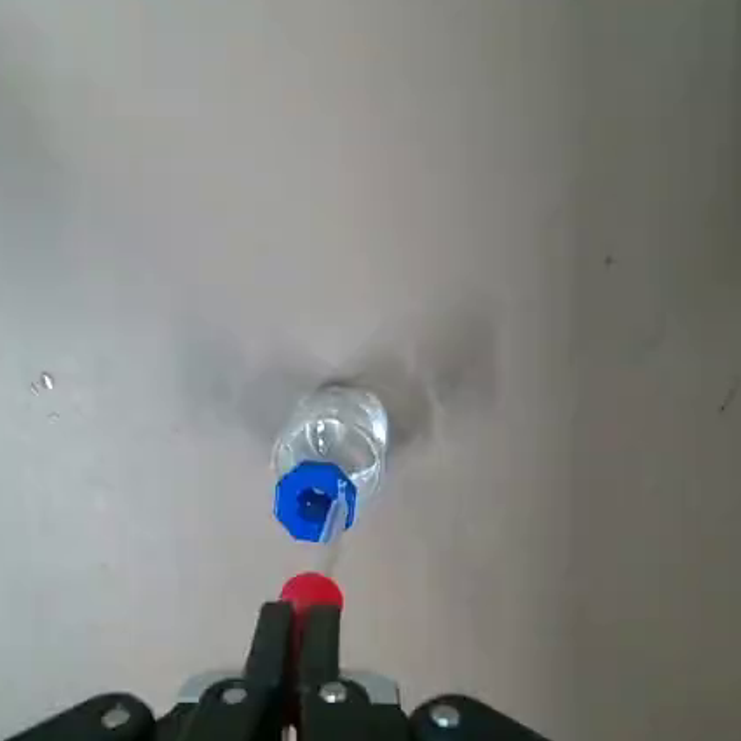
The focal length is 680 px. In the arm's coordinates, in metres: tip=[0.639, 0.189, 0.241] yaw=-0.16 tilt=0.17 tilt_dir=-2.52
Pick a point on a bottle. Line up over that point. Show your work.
Bottle: pixel (328, 452)
Going straight down, the gripper lands at: (372, 415)
Offset right in the picture ≈ -0.016 m
Offset up in the picture ≈ -0.005 m
Picture right, in the arm's axes = (cos(yaw), sin(yaw)) = (cos(-0.16), sin(-0.16)) = (0.987, -0.159)
Picture up, in the arm's axes = (-sin(yaw), cos(yaw)) = (0.159, 0.987)
Move = offset right · picture right + offset up · picture up = -0.016 · (0.987, -0.159) + (-0.005) · (0.159, 0.987) = (-0.017, -0.002) m
New position = tip + move = (0.639, 0.189) + (-0.017, -0.002) = (0.622, 0.187) m
Length of the move = √((-0.017)² + (-0.002)²) = 0.017 m
Lined up before moving (within 0.02 m)? 0.017 < 0.02, so yes
